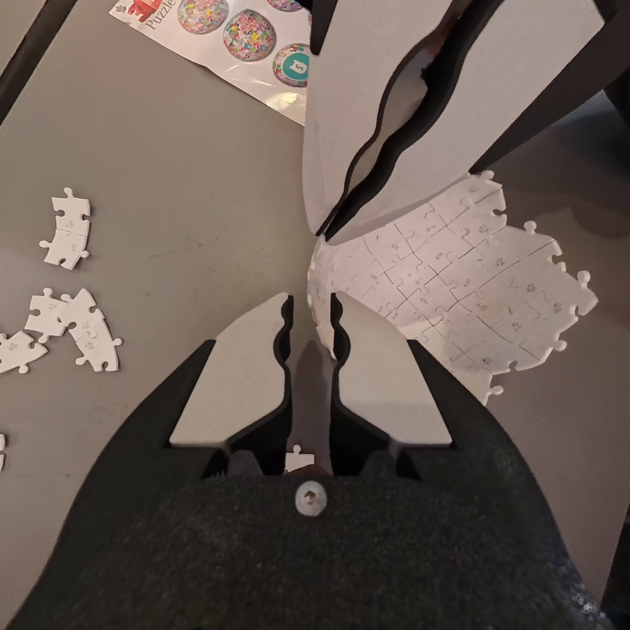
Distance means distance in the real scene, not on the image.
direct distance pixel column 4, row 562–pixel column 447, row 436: 31.8 centimeters
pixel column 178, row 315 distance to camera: 20.8 centimeters
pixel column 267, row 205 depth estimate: 21.8 centimeters
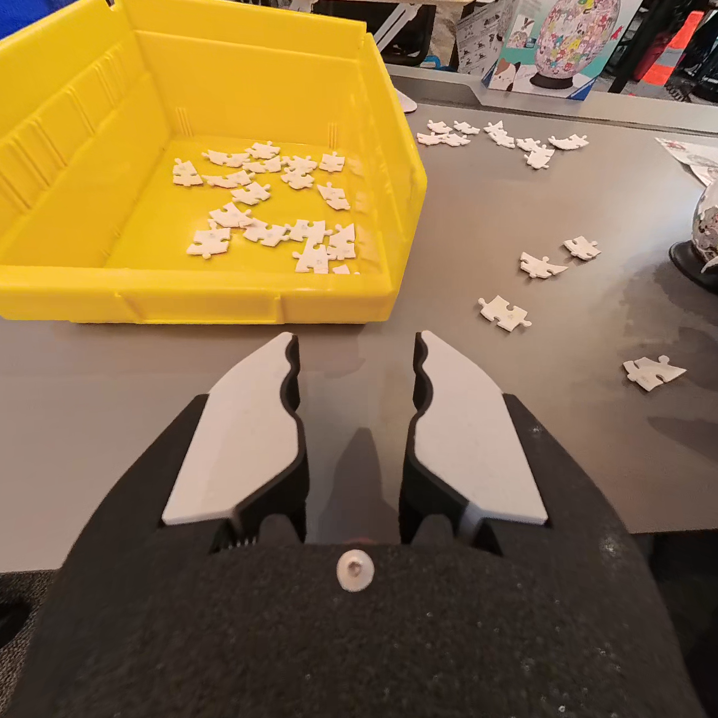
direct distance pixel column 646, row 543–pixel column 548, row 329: 15.3 centimeters
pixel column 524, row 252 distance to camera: 28.6 centimeters
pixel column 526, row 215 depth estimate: 32.2 centimeters
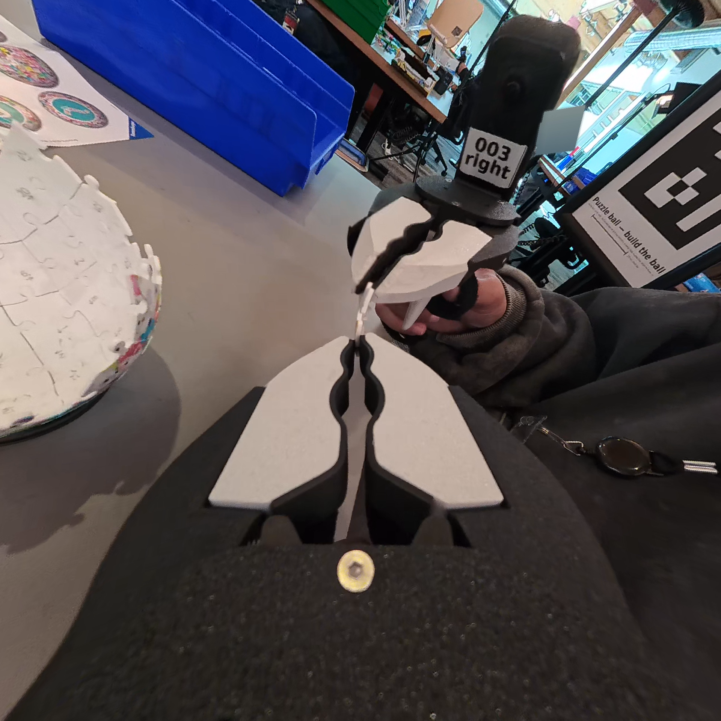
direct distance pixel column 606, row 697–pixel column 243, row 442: 7.4 centimeters
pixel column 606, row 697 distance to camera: 3.8 centimeters
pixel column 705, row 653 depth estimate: 14.7 centimeters
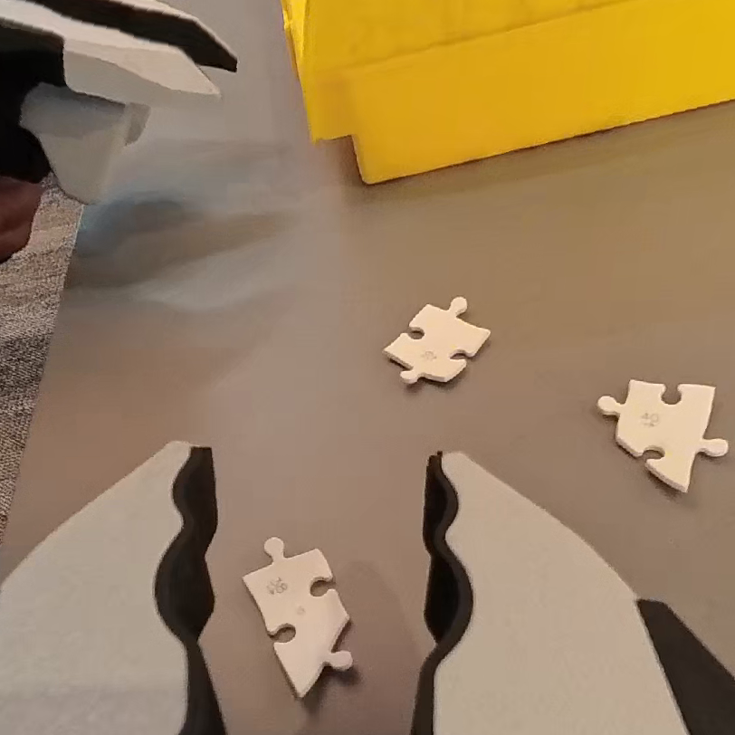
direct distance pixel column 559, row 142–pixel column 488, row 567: 27.7 centimeters
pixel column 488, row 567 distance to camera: 9.5 centimeters
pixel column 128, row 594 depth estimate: 8.5 centimeters
